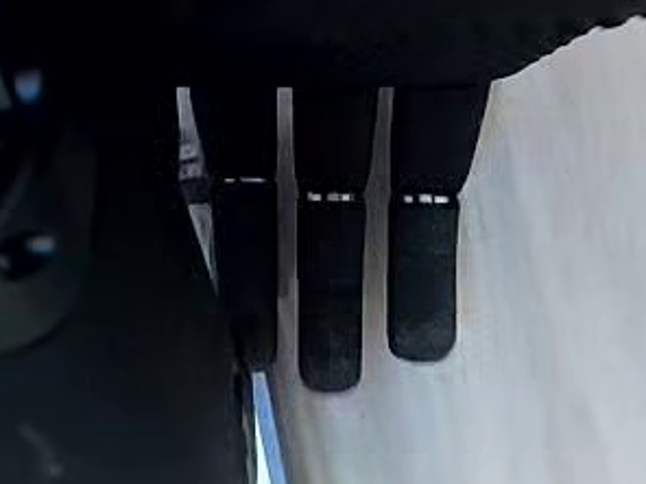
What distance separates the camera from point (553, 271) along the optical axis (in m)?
0.129

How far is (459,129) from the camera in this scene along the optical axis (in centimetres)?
12.7

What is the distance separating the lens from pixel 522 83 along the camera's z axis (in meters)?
0.124

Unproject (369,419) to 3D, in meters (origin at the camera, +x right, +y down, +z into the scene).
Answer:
(0.012, 0.046, 0.169)

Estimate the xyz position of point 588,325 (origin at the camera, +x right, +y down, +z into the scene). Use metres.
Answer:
(0.051, 0.016, 0.127)

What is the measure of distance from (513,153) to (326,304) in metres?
0.047

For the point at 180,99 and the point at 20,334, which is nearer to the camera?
the point at 20,334

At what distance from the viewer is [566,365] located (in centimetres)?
13.2

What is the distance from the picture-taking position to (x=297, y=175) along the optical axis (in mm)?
134

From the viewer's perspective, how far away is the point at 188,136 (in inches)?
5.38

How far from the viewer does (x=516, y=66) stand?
0.272 feet

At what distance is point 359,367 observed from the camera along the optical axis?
0.142 m

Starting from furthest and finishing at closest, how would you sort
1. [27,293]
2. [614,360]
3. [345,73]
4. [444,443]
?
1. [444,443]
2. [614,360]
3. [345,73]
4. [27,293]

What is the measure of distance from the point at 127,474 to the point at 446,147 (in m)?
0.086

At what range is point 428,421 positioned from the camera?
0.516 ft

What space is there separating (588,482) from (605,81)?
0.259 ft

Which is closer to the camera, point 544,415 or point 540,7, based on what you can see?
point 540,7

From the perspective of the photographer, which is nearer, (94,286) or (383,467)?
(94,286)

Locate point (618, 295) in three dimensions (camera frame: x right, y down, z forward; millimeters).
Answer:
(54, 10, 122)

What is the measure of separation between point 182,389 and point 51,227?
0.084ft

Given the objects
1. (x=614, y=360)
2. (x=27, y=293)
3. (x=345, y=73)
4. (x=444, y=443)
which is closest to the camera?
(x=27, y=293)

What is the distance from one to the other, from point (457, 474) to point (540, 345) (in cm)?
4.2
